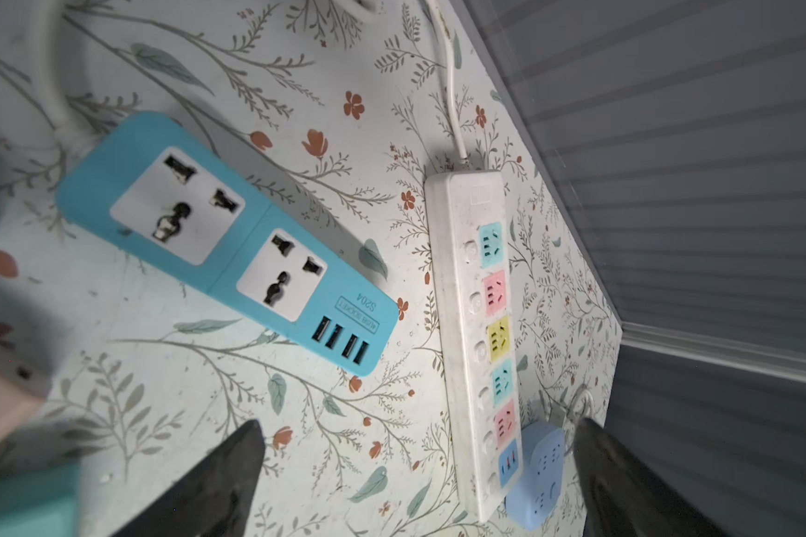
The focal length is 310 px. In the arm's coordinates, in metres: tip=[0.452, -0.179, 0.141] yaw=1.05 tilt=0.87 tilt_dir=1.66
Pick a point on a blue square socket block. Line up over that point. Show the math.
Blue square socket block: pixel (153, 194)
Going straight down, the gripper lands at: (268, 351)
Offset right in the picture ≈ -0.052 m
Offset up in the picture ≈ 0.075 m
Picture right, in the arm's axes = (cos(yaw), sin(yaw)) = (cos(1.05), sin(1.05)) = (0.498, 0.867)
Picture up, in the arm's axes = (-sin(yaw), cos(yaw)) = (-0.867, 0.498)
Move = offset right · picture right + offset up · picture up = -0.052 · (0.498, 0.867) + 0.075 · (-0.867, 0.498) = (-0.091, -0.008) m
Goal = tip + move = (0.452, -0.179) + (-0.091, -0.008) = (0.361, -0.187) m
Distance to move = √((-0.091)² + (-0.008)²) = 0.091 m
Lined up to begin with (within 0.02 m)? 0.091 ≥ 0.02, so no
